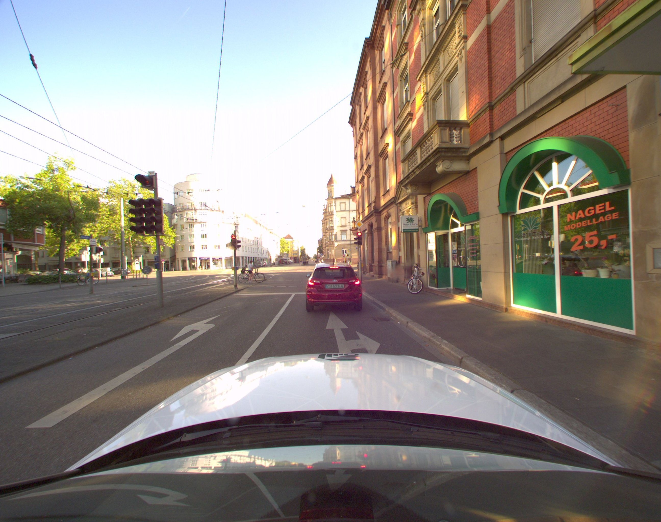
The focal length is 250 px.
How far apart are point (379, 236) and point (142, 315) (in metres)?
13.9

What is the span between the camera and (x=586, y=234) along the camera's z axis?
4.35 m

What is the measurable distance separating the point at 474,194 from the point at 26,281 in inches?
1572

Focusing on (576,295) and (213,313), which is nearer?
(576,295)

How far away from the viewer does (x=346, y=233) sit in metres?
65.8

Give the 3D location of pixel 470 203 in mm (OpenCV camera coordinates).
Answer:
(4012, -1637, 7347)

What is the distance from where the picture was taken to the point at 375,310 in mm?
7434

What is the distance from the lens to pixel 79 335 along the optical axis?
5209mm

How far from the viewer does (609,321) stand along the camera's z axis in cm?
406

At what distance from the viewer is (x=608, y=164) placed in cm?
384

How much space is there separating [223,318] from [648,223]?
837cm

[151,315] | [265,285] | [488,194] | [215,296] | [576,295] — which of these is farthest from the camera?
[265,285]

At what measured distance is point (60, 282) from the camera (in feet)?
61.5

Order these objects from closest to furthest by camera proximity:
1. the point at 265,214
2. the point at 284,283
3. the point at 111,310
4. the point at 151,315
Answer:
the point at 151,315
the point at 111,310
the point at 284,283
the point at 265,214

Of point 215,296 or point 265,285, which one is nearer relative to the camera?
point 215,296

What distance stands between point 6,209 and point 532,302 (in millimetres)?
40086

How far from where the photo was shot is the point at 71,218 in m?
25.1

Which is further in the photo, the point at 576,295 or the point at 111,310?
the point at 111,310

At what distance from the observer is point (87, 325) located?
19.7ft

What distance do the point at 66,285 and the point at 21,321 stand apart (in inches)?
873

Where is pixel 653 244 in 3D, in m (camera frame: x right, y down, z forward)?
(4.45, -0.20, 3.45)

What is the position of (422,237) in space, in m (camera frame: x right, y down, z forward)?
(3.72, -0.92, 10.50)

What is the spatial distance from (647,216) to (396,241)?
1091cm
